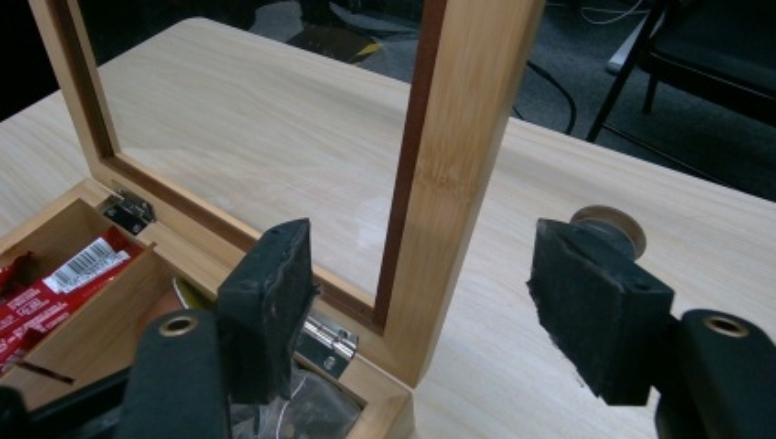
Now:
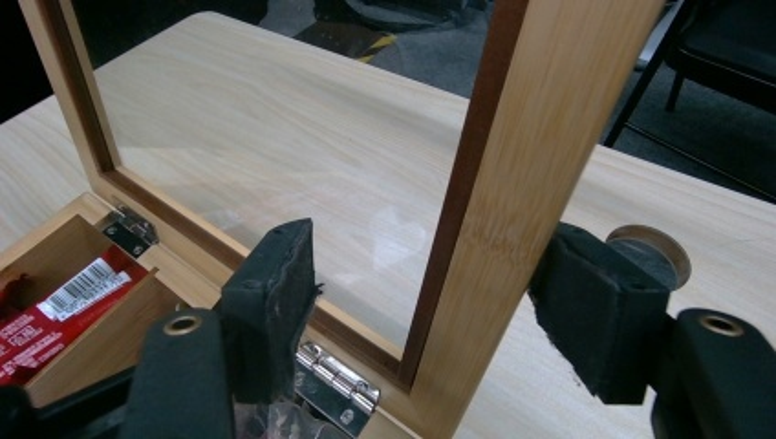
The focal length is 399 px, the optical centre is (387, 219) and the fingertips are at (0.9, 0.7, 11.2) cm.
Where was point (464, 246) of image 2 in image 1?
[418, 188]
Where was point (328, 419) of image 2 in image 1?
[312, 368]
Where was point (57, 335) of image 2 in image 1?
[63, 305]
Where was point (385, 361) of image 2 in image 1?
[361, 309]
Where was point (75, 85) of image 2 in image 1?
[79, 76]
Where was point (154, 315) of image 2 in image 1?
[153, 286]
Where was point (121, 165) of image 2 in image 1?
[120, 152]
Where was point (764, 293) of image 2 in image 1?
[709, 262]
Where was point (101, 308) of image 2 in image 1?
[103, 281]
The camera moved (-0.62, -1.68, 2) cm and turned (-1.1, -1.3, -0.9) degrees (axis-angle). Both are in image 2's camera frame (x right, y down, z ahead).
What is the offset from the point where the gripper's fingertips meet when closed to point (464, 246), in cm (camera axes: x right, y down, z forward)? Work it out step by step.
In image 1: (418, 188)
Lens distortion: small
With the camera's turn undone = (418, 188) rotated by (1.1, 1.3, 0.9) degrees = (428, 181)
Shift in y = 181 - 246 = -65 px
Pixels from centre = 181 - 219 = -38 px
Depth = (focal length × move down - pixels from centre × move ahead) / shift = (399 × (-1.68) - (-38) × 2) / (-65) = (-670.32 - (-76)) / (-65) = -594.32 / (-65) = 9.1 cm
Right of the camera = (x - centre x) × depth / focal length = (464 - 387) × 9.1 / 399 = 1.8 cm
Down from the camera = (y - centre y) × depth / focal length = (246 - 219) × 9.1 / 399 = 0.6 cm
From the fingertips = (right, down, depth) - fingertips = (1.8, 0.6, 9.1) - (0.9, 0.7, 11.2) = (0.9, -0.1, -2.1) cm
Between the fingers? yes
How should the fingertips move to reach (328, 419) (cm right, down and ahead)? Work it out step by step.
In image 1: (312, 368)
Lens distortion: small
With the camera's turn undone = (312, 368) rotated by (1.1, 1.3, 0.9) degrees = (320, 358)
Shift in y = 358 - 419 = -61 px
Pixels from centre = 358 - 219 = 139 px
Depth = (focal length × move down - pixels from centre × move ahead) / shift = (399 × (-1.68) - 139 × 2) / (-61) = (-670.32 - 278) / (-61) = -948.32 / (-61) = 15.5 cm
Right of the camera = (x - centre x) × depth / focal length = (328 - 387) × 15.5 / 399 = -2.3 cm
Down from the camera = (y - centre y) × depth / focal length = (419 - 219) × 15.5 / 399 = 7.8 cm
From the fingertips = (right, down, depth) - fingertips = (-2.3, 7.8, 15.5) - (0.9, 0.7, 11.2) = (-3.2, 7.1, 4.3) cm
Between the fingers? no
